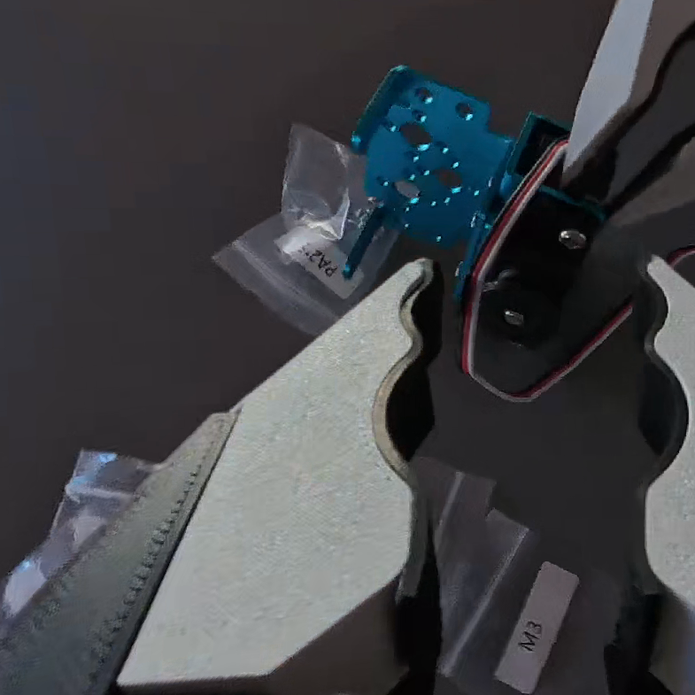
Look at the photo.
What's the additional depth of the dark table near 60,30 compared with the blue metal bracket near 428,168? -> 113 millimetres
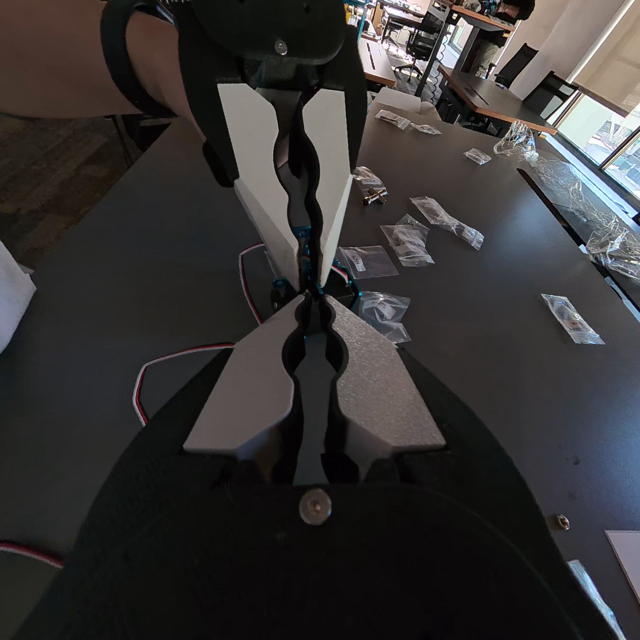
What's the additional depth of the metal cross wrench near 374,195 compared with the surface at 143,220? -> 95 millimetres
